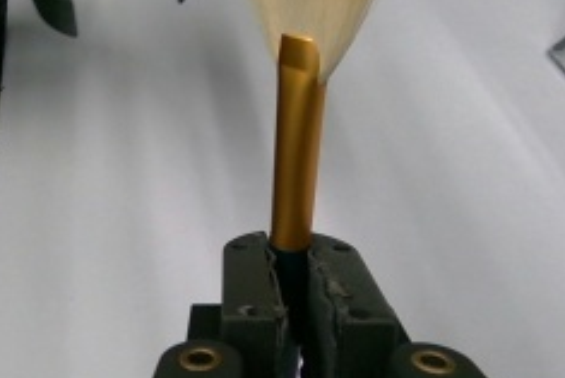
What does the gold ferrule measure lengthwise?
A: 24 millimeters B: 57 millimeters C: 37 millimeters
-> C
